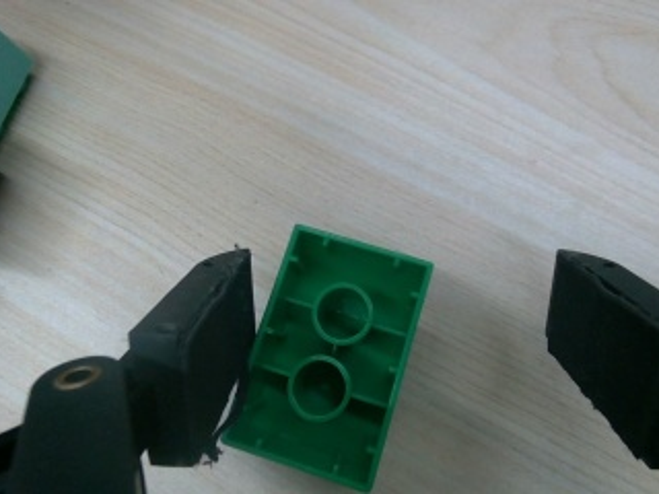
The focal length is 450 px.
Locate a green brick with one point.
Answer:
(338, 365)

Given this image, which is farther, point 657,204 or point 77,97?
point 77,97

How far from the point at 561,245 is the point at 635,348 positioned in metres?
0.059

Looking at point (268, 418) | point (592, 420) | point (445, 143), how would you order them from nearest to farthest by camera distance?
1. point (268, 418)
2. point (592, 420)
3. point (445, 143)

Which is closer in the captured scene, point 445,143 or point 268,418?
point 268,418

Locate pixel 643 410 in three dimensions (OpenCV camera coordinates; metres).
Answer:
(0.046, 0.024, 0.062)

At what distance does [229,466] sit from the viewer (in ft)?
0.370

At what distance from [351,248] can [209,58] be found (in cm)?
9.3

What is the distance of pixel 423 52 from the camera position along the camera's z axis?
0.447 ft

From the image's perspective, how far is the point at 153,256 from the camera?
12.8cm

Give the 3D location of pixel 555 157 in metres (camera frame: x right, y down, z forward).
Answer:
(0.065, -0.026, 0.124)

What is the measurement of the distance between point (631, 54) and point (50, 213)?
179 millimetres

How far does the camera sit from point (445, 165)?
0.127m

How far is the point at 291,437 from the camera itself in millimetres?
82

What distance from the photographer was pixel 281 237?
126mm

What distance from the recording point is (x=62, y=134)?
14.1 centimetres

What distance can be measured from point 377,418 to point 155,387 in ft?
0.127

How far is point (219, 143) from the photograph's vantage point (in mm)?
135
